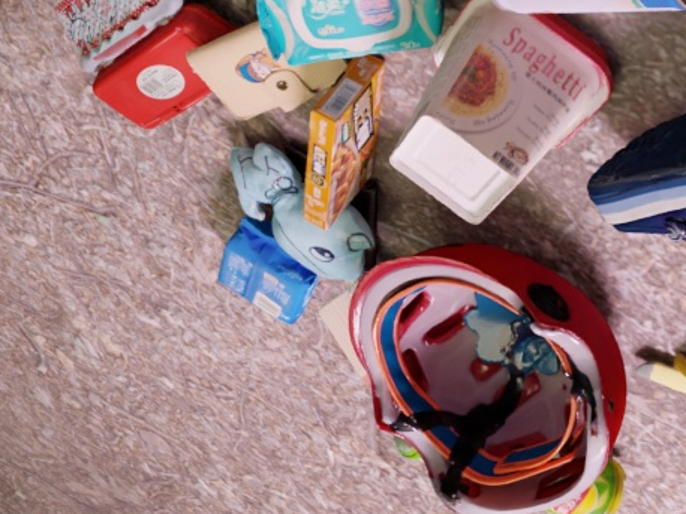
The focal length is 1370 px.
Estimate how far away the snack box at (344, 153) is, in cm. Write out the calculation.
Opposite edges: (349, 60), (331, 224)
Physical size ≈ 13.4 cm
Apparent size = √((349 − 331)² + (224 − 60)²) = 165 px
Distance from the camera = focal length × physical size ÷ apparent size = 1370 × 13.4 ÷ 165 = 111.3 cm
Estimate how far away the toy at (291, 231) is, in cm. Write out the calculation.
Opposite edges: (230, 158), (367, 266)
Physical size ≈ 15.6 cm
Apparent size = √((367 − 230)² + (266 − 158)²) = 174 px
Distance from the camera = focal length × physical size ÷ apparent size = 1370 × 15.6 ÷ 174 = 122.8 cm
